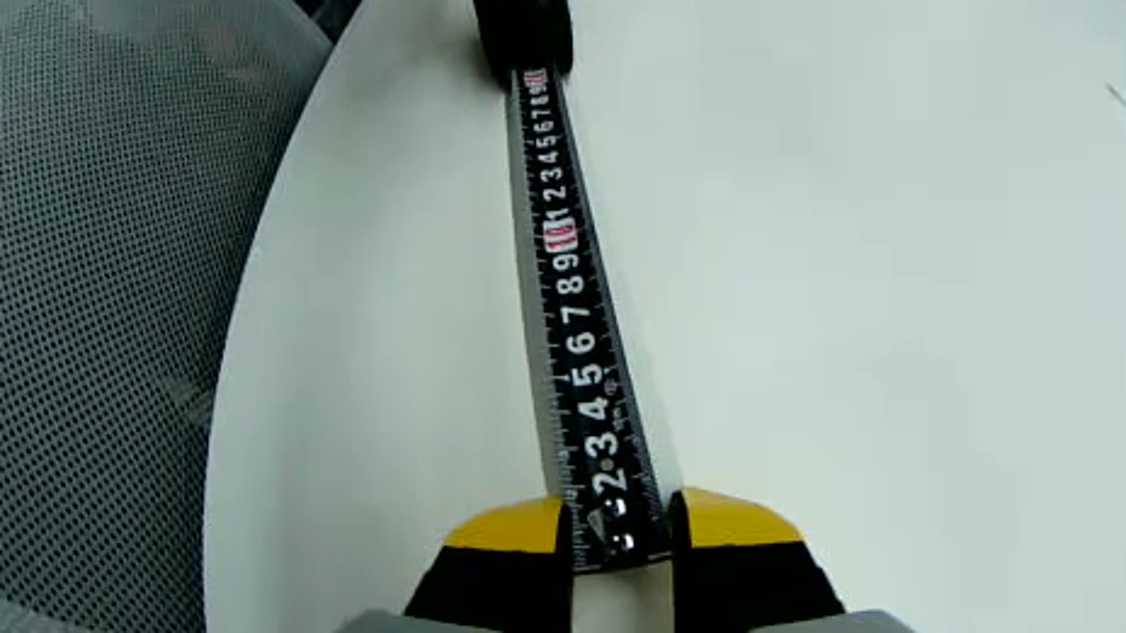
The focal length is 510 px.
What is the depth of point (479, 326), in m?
0.165
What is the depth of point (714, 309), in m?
0.166
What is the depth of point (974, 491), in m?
0.120
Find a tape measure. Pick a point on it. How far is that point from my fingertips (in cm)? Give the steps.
Where the fingertips would meet: pixel (643, 488), depth ≈ 12.5 cm
Tape measure: pixel (583, 394), depth ≈ 13.3 cm
Forward = object depth - fingertip depth = 13.3 - 12.5 = 0.8 cm
Right of the fingertips ≈ -1.6 cm
Down from the fingertips ≈ -2.5 cm
Total distance = sqrt(forward^2 + right^2 + down^2) = sqrt(0.8^2 + (-1.6)^2 + (-2.5)^2) = 3.1 cm
